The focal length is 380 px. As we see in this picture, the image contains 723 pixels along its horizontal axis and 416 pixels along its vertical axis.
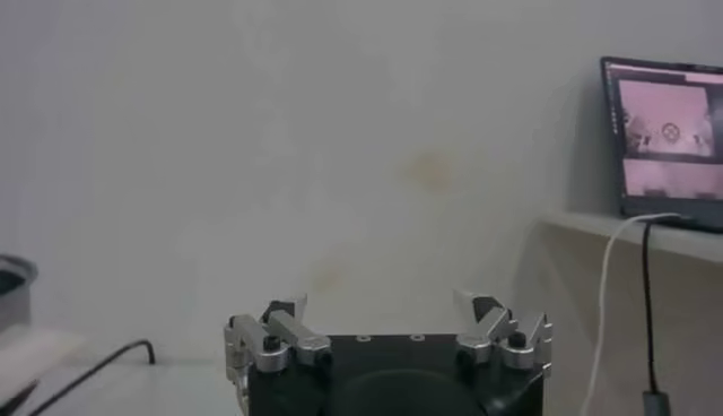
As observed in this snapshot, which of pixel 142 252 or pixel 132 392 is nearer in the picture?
pixel 132 392

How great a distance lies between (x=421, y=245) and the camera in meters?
0.597

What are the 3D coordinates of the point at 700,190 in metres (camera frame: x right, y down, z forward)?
(0.536, -0.035, 0.593)

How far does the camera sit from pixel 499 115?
0.604 meters

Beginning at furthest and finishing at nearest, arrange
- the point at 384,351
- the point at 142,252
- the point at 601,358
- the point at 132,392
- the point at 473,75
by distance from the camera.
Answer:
1. the point at 601,358
2. the point at 473,75
3. the point at 142,252
4. the point at 132,392
5. the point at 384,351

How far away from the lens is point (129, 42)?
1.691 ft

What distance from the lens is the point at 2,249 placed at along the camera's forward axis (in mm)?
506

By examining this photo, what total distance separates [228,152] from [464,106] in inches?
14.52

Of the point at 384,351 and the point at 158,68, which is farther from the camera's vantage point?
the point at 158,68

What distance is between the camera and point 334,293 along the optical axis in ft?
1.903

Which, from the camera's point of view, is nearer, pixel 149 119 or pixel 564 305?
pixel 149 119

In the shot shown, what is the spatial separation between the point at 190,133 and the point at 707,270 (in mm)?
929

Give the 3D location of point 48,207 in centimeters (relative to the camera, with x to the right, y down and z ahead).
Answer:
(-43.7, -0.7, 51.1)

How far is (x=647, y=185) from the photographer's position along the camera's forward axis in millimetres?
578

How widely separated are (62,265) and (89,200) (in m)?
0.098

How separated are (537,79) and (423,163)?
23.9 centimetres

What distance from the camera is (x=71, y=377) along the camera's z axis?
0.504m

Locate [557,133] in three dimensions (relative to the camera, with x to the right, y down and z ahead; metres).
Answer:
(0.320, -0.131, 0.622)

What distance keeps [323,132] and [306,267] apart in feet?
0.671

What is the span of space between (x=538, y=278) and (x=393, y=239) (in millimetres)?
262

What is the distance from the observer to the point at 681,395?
2.323ft

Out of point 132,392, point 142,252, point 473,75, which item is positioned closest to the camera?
point 132,392

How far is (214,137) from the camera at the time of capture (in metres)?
0.539
